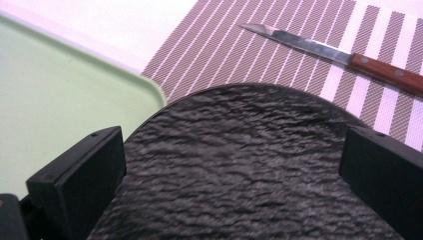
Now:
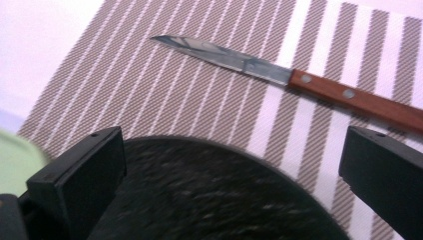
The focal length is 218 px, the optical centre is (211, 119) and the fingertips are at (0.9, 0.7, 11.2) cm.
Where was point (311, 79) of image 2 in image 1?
[368, 60]
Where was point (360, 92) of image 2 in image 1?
[408, 72]
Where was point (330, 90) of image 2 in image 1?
[384, 69]
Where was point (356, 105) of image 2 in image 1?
[406, 82]
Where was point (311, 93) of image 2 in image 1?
[367, 72]
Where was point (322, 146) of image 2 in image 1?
[375, 111]
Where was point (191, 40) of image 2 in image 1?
[270, 28]
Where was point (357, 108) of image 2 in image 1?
[406, 84]
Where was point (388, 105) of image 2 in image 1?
out of view
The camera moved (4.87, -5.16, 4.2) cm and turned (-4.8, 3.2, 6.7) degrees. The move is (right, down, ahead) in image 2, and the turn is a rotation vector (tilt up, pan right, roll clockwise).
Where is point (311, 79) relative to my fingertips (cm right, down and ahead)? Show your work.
In image 1: (368, 60)
Lens distortion: small
With the camera's turn undone = (368, 60) rotated by (4.8, -3.2, -6.7) degrees = (346, 25)
Parallax in y = 25 − 79 = -54 px
Pixels from centre = 25 − 119 = -94 px
Depth = (focal length × move down − pixels from centre × move ahead) ÷ parallax = (218 × (-5.16) − (-94) × 4.2) ÷ (-54) = (-1124.88 − (-394.8)) ÷ (-54) = -730.08 ÷ (-54) = 13.5 cm
Right of the camera = (x − centre x) × depth ÷ focal length = (311 − 211) × 13.5 ÷ 218 = 6.2 cm
Down from the camera = (y − centre y) × depth ÷ focal length = (79 − 119) × 13.5 ÷ 218 = -2.5 cm
Offset = (right, down, depth) − fingertips = (6.2, -2.5, 13.5) − (0.9, 0.7, 11.2) = (5.3, -3.2, 2.3) cm
Between the fingers? no
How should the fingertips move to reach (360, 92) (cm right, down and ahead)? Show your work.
In image 1: (408, 72)
Lens distortion: small
With the camera's turn undone = (408, 72) rotated by (4.8, -3.2, -6.7) degrees = (384, 33)
Parallax in y = 33 − 92 = -59 px
Pixels from centre = 33 − 119 = -86 px
Depth = (focal length × move down − pixels from centre × move ahead) ÷ parallax = (218 × (-5.16) − (-86) × 4.2) ÷ (-59) = (-1124.88 − (-361.2)) ÷ (-59) = -763.68 ÷ (-59) = 12.9 cm
Right of the camera ≈ 9.0 cm
Down from the camera ≈ -1.6 cm
Offset = (right, down, depth) − fingertips = (9.0, -1.6, 12.9) − (0.9, 0.7, 11.2) = (8.1, -2.3, 1.7) cm
Between the fingers? no
